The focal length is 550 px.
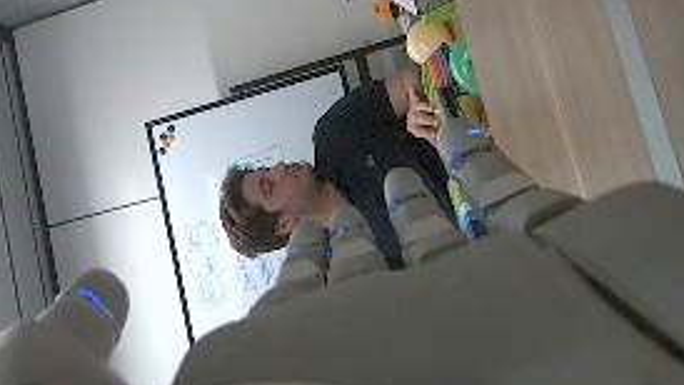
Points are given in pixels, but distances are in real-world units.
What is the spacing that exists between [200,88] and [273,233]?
1.099 metres

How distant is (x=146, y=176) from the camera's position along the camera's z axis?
2.262m

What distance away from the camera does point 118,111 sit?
2.268m

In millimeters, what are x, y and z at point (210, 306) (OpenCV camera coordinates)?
(-490, 377, 2004)

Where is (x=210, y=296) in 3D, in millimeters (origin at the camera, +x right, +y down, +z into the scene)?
(-490, 344, 2004)

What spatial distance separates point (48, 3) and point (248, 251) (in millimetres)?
1557

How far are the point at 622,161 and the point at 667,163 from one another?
0.038 m

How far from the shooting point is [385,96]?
1.455 m

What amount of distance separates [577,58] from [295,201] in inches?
42.60

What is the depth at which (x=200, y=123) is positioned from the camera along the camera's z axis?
2008 mm

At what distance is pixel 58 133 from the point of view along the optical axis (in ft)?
7.461

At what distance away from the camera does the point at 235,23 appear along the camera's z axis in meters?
2.252

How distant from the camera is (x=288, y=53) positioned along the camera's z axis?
2.245 m

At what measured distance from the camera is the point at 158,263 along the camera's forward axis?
7.407 ft

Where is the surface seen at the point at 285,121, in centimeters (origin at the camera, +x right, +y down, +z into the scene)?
(-21.5, -24.0, 198.8)

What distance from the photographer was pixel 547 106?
1.229 feet
